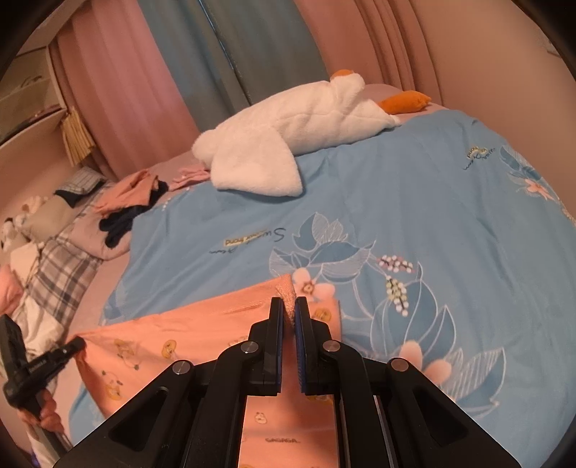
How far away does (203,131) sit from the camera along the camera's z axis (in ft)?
3.859

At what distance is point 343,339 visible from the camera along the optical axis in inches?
9.97

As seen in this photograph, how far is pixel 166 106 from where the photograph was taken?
1033 mm

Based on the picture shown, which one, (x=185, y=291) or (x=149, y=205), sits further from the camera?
(x=149, y=205)

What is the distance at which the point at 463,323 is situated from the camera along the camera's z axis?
0.196m

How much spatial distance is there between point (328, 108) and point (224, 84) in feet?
2.848

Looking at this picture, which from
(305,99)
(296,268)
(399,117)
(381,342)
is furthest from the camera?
(399,117)

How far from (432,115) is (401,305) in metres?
0.590

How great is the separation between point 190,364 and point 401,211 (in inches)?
14.98

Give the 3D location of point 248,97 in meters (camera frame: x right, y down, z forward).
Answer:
(-0.216, -0.845, 1.031)

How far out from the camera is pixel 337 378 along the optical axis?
6.6 cm

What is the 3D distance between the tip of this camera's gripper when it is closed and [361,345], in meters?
0.161

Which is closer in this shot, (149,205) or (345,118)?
(345,118)

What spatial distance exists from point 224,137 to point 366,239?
454mm

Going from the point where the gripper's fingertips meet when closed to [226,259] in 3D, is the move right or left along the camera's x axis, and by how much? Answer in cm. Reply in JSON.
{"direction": "left", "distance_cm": 12.8}

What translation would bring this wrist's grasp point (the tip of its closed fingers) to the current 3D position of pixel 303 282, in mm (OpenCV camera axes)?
(24, 18, 209)

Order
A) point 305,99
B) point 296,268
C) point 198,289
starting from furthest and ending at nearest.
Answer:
point 305,99, point 198,289, point 296,268

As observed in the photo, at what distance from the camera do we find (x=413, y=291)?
0.254m

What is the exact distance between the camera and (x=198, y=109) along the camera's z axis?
1075 millimetres

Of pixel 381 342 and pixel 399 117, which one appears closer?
pixel 381 342

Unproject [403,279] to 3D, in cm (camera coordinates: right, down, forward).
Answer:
(15.5, 4.3, 26.8)

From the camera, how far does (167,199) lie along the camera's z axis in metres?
0.675

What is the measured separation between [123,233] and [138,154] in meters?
0.868

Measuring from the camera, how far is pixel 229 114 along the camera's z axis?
110.6 centimetres

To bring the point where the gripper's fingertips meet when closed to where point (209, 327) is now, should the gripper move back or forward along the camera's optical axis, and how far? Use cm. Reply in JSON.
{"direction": "forward", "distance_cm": 3.0}

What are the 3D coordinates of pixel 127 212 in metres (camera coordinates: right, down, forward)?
(-0.585, -0.128, 0.656)

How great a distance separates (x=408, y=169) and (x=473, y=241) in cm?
20.7
